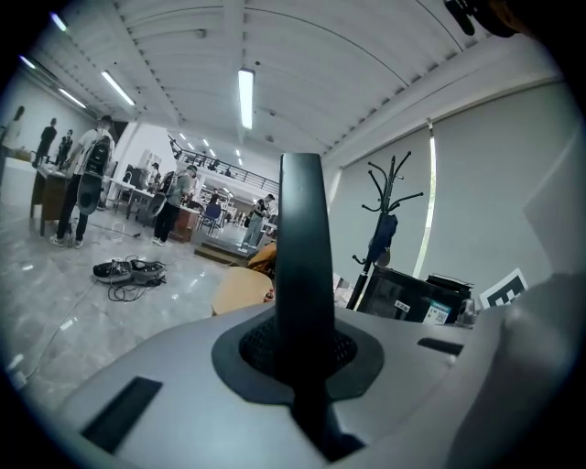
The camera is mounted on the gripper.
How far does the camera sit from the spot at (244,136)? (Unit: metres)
2.905 metres
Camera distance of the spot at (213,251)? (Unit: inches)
112.4 inches
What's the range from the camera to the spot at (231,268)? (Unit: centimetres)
149.9 centimetres
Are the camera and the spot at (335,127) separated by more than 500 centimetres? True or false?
False
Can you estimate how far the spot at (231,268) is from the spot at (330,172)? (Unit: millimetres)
2424 millimetres
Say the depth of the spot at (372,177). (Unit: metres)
0.690 metres
